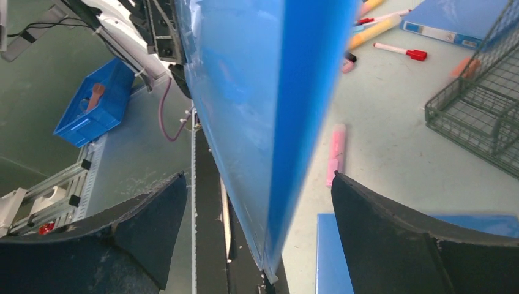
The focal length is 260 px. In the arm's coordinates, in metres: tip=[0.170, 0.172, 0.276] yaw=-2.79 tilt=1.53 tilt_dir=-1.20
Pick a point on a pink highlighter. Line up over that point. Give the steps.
Pink highlighter: at (336, 160)
Going straight down, the gripper lands at: (347, 269)
Gap right in the image ≈ 0.014 m (as if seen from straight overhead; perspective puts the point's pixel left of the landing spot)
Gap up in the image ≈ 0.157 m
Image right, in the arm's axes = (cos(yaw), sin(yaw)) = (cos(-2.79), sin(-2.79)) = (-0.939, -0.344)
Image up, in the arm's axes = (-sin(yaw), cos(yaw)) = (0.344, -0.939)
Move = gap right * image right + gap up * image up = 0.014 * (-0.939, -0.344) + 0.157 * (0.344, -0.939) = (0.041, -0.152) m
New position = tip + move = (0.170, 0.172) + (0.041, -0.152) = (0.211, 0.020) m
Length of the move = sqrt(0.041^2 + (-0.152)^2) = 0.157 m
Lined up to begin with (within 0.02 m)? 0.157 >= 0.02, so no
